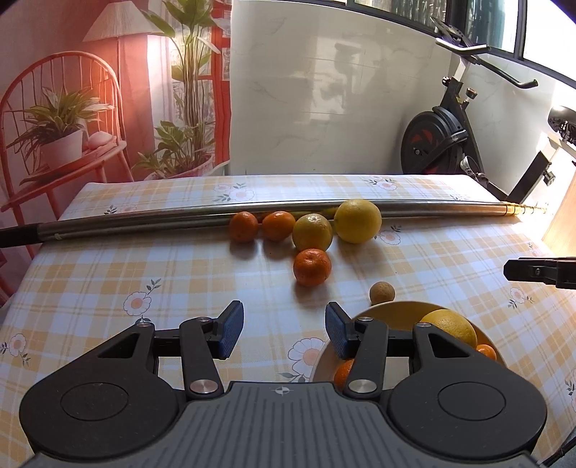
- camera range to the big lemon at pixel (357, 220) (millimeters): 308
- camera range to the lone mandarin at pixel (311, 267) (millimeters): 262
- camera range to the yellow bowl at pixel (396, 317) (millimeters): 230
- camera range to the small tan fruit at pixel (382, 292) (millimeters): 250
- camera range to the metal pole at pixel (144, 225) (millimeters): 316
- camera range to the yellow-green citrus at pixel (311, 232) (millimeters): 294
